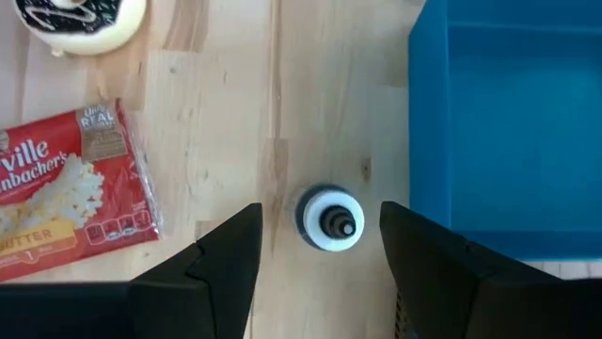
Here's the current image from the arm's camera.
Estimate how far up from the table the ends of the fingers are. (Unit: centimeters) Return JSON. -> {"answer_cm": 12.4}
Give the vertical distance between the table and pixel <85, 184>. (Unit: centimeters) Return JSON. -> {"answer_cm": 1.9}
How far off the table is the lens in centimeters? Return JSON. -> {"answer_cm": 23.3}
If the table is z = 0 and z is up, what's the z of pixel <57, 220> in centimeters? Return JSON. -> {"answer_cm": 1.8}
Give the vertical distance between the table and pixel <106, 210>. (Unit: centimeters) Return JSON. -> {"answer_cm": 1.5}
